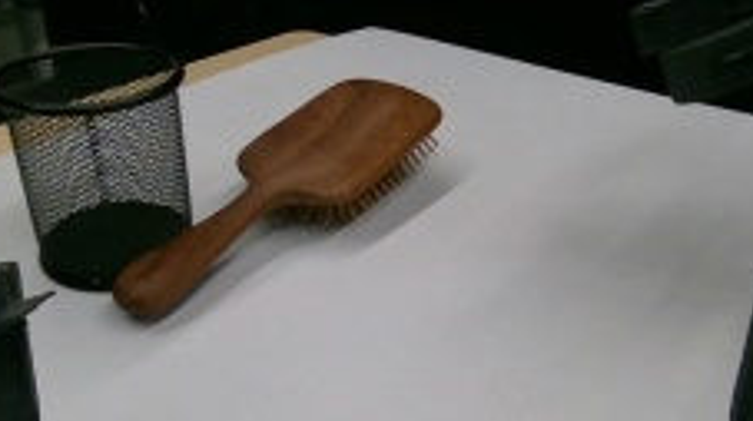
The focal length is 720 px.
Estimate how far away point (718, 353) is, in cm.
32.8
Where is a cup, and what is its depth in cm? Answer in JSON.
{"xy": [131, 180], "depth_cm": 33.3}
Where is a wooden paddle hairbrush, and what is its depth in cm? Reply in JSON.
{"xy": [340, 150], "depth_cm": 40.3}
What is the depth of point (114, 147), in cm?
31.9
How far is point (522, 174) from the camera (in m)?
0.475
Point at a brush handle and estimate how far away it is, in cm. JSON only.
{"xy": [160, 280], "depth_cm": 33.3}
